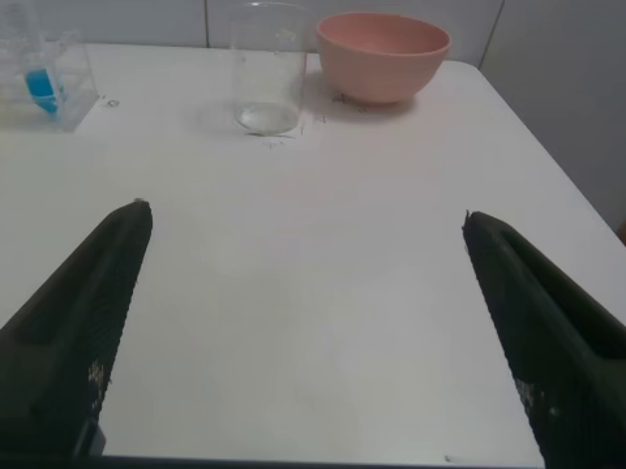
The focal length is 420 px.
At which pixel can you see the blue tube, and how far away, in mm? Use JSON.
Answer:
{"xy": [43, 78], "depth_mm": 383}

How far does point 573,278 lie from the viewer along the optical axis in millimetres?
324

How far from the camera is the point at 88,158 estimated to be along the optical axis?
376 millimetres

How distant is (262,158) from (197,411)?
0.815 ft

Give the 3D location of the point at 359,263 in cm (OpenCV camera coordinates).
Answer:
(3.2, 2.1, 31.0)

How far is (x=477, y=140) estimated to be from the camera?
1.520 feet

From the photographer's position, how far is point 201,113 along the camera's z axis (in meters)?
0.456

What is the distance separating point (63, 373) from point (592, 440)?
0.092 metres

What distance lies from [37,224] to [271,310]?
19.6cm

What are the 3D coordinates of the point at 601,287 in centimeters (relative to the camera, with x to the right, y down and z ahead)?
(20.4, 3.8, 31.9)

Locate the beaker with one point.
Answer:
(268, 68)

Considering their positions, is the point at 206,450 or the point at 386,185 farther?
the point at 386,185

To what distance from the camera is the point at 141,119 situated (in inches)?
17.23

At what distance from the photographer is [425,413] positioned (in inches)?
9.11

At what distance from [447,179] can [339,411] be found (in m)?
0.253

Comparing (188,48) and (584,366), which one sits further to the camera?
(188,48)

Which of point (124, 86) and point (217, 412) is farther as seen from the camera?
point (124, 86)

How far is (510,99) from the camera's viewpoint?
2.267 feet

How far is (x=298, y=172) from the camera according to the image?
15.27 inches
